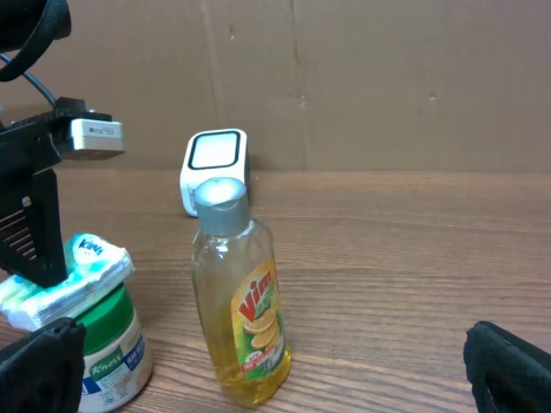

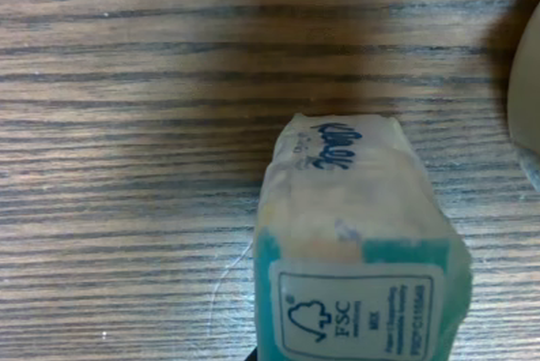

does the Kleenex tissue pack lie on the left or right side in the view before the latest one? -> left
